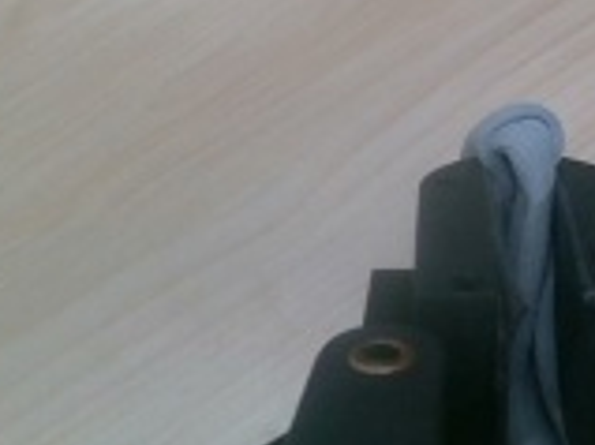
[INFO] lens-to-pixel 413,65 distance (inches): 11.7
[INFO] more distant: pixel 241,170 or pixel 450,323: pixel 241,170
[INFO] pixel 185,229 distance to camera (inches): 11.0
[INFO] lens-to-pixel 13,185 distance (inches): 11.4
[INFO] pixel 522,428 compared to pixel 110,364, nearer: pixel 522,428
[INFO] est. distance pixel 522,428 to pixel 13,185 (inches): 9.1
